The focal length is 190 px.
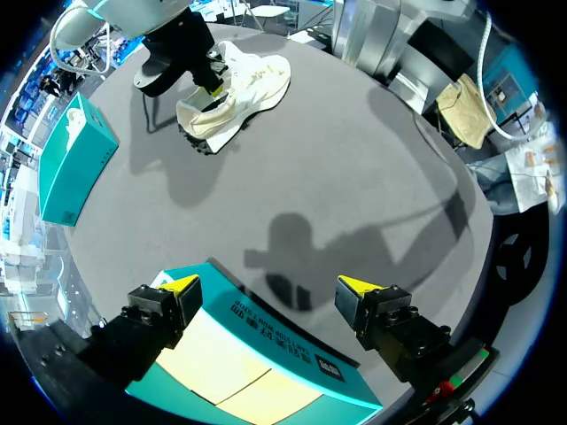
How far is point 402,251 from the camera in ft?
0.99

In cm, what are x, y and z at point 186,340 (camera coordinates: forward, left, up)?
(26.6, 17.5, -24.7)

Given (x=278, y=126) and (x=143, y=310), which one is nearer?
(x=143, y=310)

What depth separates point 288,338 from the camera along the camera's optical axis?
0.23 m

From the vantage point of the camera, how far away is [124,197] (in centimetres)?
32.3

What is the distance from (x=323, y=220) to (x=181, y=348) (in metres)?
0.38

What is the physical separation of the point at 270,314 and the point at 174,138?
403 mm

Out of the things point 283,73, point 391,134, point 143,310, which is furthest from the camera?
point 391,134

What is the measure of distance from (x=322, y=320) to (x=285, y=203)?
0.711 ft

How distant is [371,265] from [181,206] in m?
0.37

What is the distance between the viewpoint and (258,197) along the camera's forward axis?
1.054 feet

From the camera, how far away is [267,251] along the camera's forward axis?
305mm

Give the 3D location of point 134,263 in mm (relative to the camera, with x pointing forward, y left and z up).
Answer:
(298, 301, -108)

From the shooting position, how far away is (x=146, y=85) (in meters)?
0.14

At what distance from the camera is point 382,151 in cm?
33.7

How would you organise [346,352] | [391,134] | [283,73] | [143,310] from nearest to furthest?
[143,310], [346,352], [283,73], [391,134]

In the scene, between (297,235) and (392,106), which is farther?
(392,106)

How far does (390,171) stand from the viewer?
32.9cm

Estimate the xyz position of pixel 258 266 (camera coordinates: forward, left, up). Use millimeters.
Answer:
(300, 32, -91)

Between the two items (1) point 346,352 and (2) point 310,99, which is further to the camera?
(2) point 310,99

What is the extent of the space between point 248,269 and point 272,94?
337mm

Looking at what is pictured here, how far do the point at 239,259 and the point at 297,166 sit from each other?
0.628ft

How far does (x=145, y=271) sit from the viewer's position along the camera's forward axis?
0.30 metres
